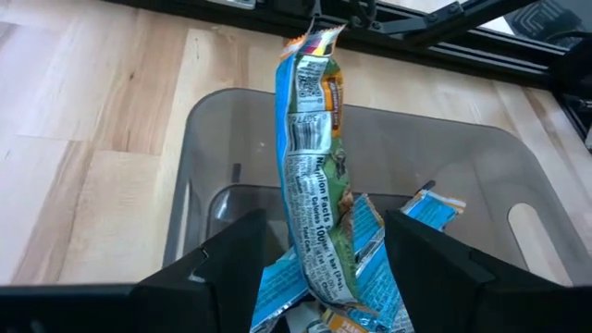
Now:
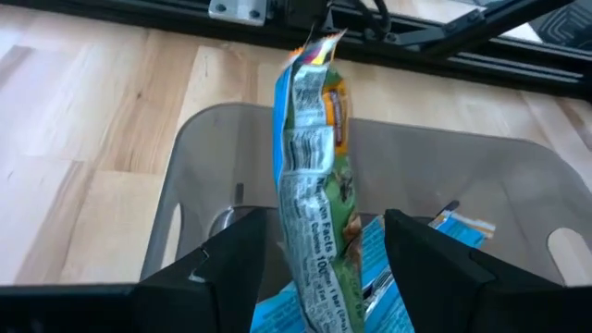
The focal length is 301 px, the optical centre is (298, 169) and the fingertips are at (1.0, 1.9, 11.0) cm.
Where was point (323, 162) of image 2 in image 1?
[321, 143]
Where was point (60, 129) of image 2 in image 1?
[54, 109]
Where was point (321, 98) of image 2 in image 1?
[320, 86]
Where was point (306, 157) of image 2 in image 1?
[307, 139]
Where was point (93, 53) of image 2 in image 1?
[81, 31]
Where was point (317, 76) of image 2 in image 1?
[318, 66]
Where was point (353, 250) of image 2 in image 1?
[346, 221]
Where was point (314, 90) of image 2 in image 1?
[315, 78]
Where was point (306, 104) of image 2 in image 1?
[308, 91]
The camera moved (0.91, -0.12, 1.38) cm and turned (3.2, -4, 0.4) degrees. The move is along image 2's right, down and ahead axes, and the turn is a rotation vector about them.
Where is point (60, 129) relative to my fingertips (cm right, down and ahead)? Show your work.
In image 1: (54, 109)
Lens distortion: small
Without the rotation = (54, 109) rotated by (-3.2, 4, -0.4) degrees = (89, 130)
Parallax in x = 89 - 60 = 29 px
Pixels from centre = 89 - 298 = -209 px
Depth = (focal length * move right - pixels from centre * move ahead) / parallax = (301 * 0.91 - (-209) * 1.38) / 29 = (273.91 - (-288.42)) / 29 = 562.33 / 29 = 19.4 cm
Right of the camera ≈ -15.6 cm
Down from the camera ≈ -2.6 cm
From the fingertips = (right, down, depth) - fingertips = (-15.6, -2.6, 19.4) - (1.0, 1.9, 11.0) = (-16.6, -4.5, 8.4) cm
Would closing now pinch that exact spot? no
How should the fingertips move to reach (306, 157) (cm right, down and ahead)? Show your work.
In image 1: (307, 139)
Lens distortion: small
Without the rotation = (307, 139) rotated by (-3.2, 4, -0.4) degrees = (328, 156)
Parallax in x = 328 - 306 = 22 px
Pixels from centre = 328 - 298 = 30 px
Depth = (focal length * move right - pixels from centre * move ahead) / parallax = (301 * 0.91 - 30 * 1.38) / 22 = (273.91 - 41.4) / 22 = 232.51 / 22 = 10.6 cm
Right of the camera = (x - centre x) * depth / focal length = (306 - 298) * 10.6 / 301 = 0.3 cm
Down from the camera = (y - centre y) * depth / focal length = (157 - 169) * 10.6 / 301 = -0.4 cm
From the fingertips = (right, down, depth) - fingertips = (0.3, -0.4, 10.6) - (1.0, 1.9, 11.0) = (-0.7, -2.3, -0.4) cm
Would closing now pinch that exact spot? no
